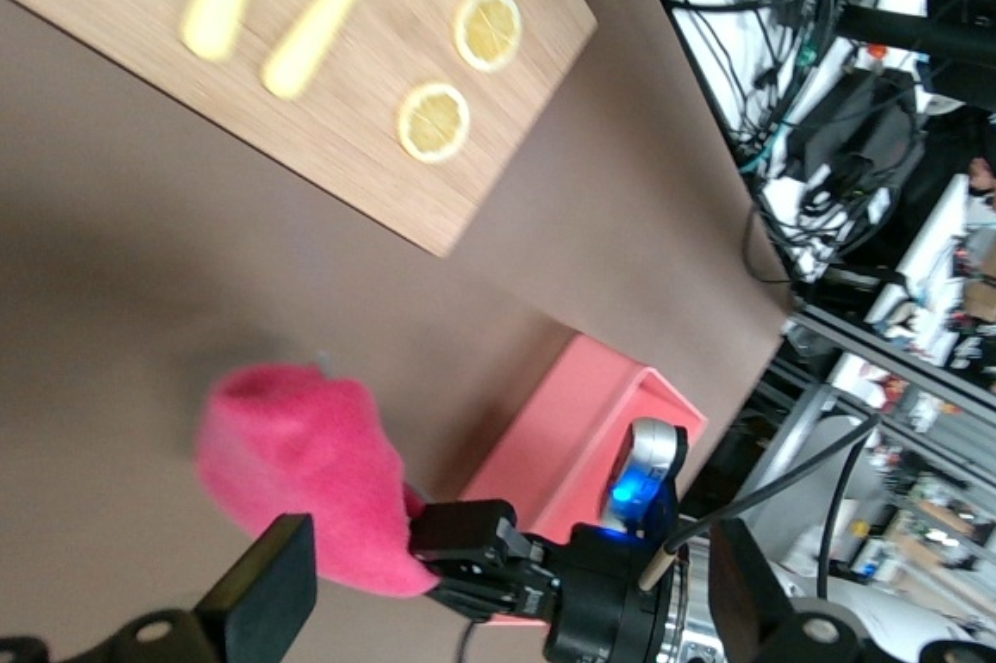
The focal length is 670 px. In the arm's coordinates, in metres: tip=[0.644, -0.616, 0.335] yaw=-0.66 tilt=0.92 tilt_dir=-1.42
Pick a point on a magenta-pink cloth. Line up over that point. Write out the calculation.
Magenta-pink cloth: at (293, 441)
Spot straight below the gripper: (104, 118)
Error right in the picture ≈ 0.002 m
Error up in the picture ≈ -0.163 m
Picture right, in the arm's axes = (cos(yaw), sin(yaw)) = (cos(-0.66), sin(-0.66)) = (0.790, -0.613)
Picture up, in the arm's axes = (-sin(yaw), cos(yaw)) = (0.613, 0.790)
Move = error right × picture right + error up × picture up = 0.002 × (0.790, -0.613) + (-0.163) × (0.613, 0.790) = (-0.098, -0.130) m
Target = tip + move = (0.644, -0.616) + (-0.098, -0.130) = (0.546, -0.746) m
Distance to move = √((-0.098)² + (-0.130)²) = 0.163 m
Lined up before moving (within 0.02 m)? 0.163 ≥ 0.02, so no
